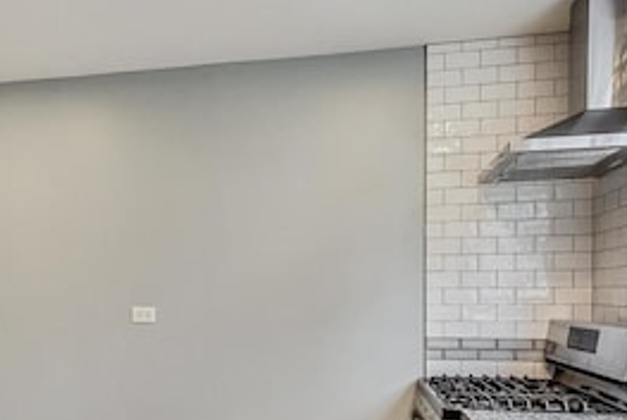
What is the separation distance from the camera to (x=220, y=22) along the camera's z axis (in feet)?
9.14

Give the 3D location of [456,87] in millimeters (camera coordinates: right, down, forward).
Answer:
(626, -531, 3153)

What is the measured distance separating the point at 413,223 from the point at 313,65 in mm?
902

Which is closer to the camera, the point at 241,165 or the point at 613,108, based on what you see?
the point at 613,108

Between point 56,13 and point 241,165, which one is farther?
point 241,165

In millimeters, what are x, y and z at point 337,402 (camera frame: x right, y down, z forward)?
(105, 935, 2948)

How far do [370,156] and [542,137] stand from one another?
0.89 meters

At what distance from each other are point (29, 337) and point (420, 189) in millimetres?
2125

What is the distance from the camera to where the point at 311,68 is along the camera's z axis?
321 cm

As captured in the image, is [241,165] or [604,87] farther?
[241,165]

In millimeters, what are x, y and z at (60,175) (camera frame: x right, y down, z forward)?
(-1341, -175, 3201)

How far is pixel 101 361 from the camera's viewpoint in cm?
305

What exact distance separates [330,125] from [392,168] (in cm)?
36

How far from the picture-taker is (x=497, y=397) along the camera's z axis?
7.76 feet

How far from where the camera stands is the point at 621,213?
2766 millimetres

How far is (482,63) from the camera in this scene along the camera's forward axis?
316cm

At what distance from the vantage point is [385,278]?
3.04m

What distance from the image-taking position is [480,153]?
3113mm

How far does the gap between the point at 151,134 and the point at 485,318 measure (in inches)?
73.2

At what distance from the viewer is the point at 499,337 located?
9.78 ft

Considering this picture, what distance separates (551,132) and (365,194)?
0.89 meters
